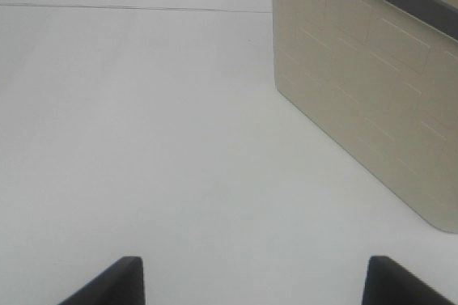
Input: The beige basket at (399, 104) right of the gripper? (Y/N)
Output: Y
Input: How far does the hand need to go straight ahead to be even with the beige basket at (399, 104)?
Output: 10.2 in
